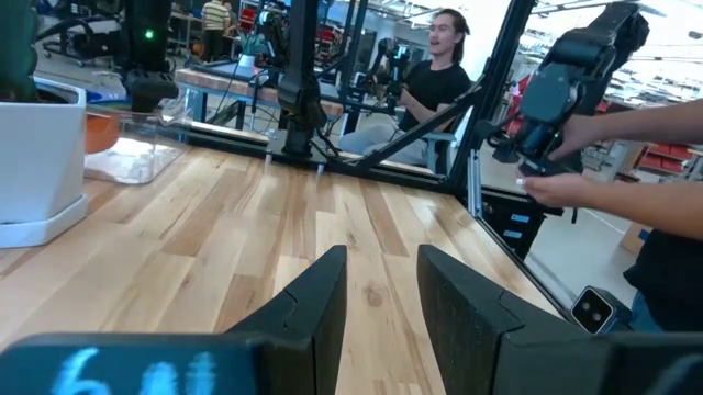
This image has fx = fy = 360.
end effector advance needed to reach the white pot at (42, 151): 21.3 centimeters
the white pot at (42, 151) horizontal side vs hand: Left
